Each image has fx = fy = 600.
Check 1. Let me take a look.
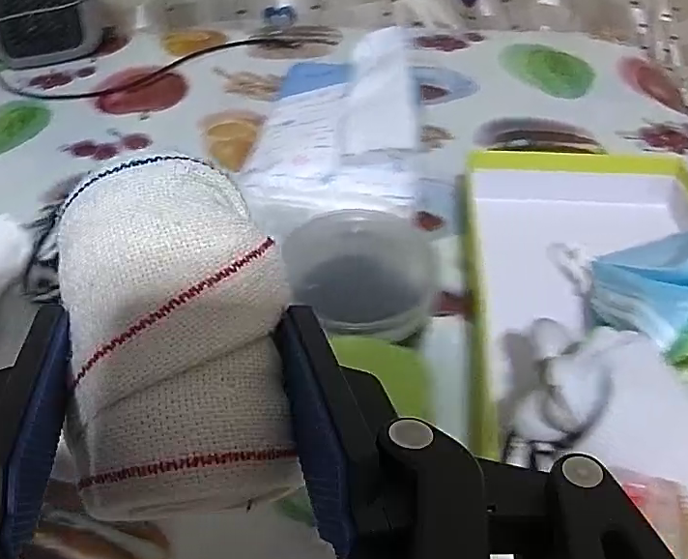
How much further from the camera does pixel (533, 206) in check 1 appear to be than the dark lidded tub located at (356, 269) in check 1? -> Around 114 millimeters, I think.
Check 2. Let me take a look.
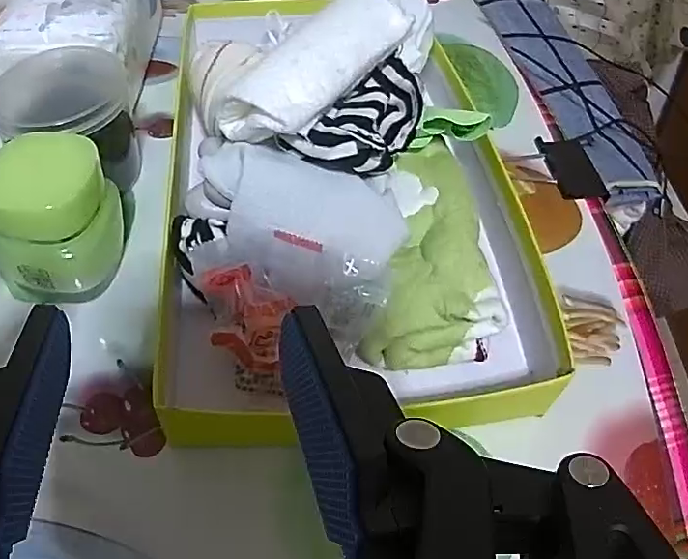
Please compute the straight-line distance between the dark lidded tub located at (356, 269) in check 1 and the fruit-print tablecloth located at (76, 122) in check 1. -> I get 321 millimeters.
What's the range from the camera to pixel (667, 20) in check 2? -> Roughly 834 millimeters.
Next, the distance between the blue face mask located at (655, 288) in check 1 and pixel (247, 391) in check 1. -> That's roughly 190 millimeters.
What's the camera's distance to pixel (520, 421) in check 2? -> That's 230 millimeters.
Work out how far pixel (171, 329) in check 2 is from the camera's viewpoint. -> Roughly 214 millimeters from the viewpoint.
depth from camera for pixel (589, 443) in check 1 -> Around 186 millimeters.
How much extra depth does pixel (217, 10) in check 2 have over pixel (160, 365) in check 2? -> Looks like 155 millimeters.
